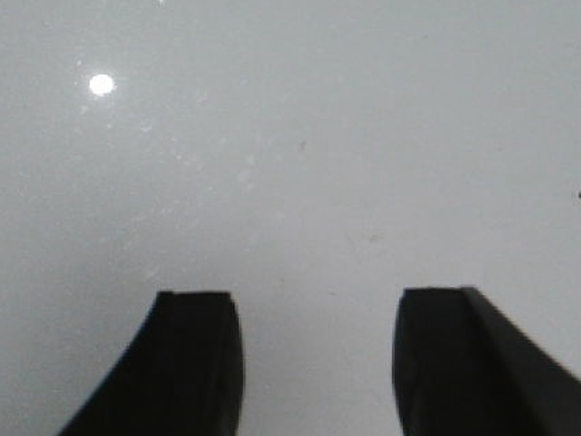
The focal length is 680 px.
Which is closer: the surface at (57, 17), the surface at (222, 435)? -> the surface at (222, 435)
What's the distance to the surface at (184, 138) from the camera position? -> 14.1 in
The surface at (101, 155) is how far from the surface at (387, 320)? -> 6.5 in
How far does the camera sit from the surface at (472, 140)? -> 14.6 in
